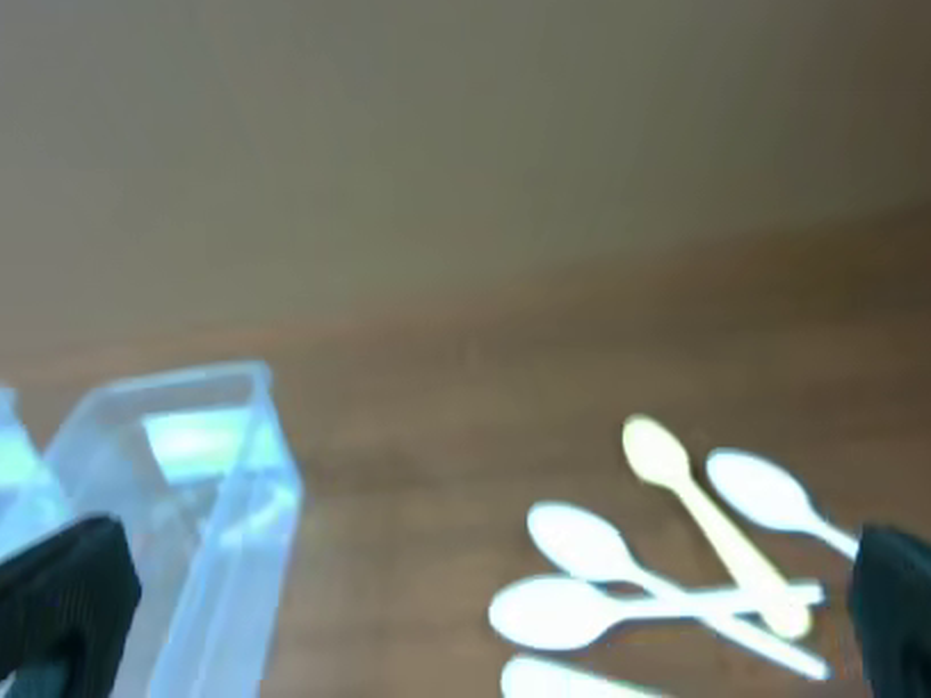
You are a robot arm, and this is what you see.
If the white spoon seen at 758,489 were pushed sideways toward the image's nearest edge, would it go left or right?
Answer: right
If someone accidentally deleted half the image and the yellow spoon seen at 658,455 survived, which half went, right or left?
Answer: left
